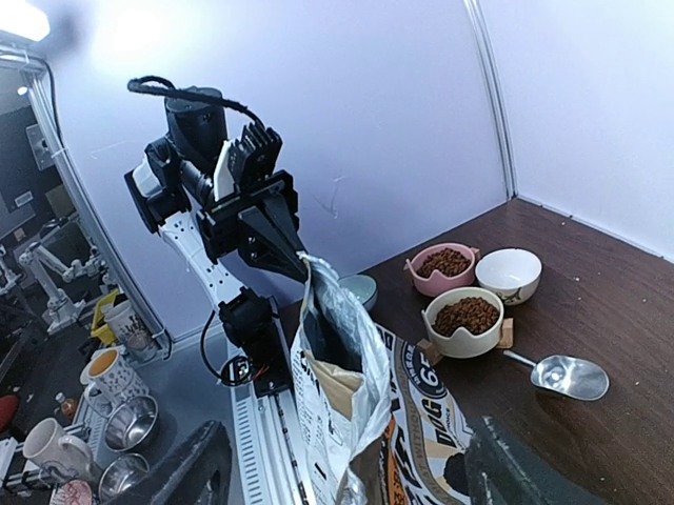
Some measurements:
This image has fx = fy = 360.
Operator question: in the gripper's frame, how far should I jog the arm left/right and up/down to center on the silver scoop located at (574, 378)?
Right: 29.1 cm, then down: 20.8 cm
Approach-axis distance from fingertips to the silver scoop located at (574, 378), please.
21.0 cm
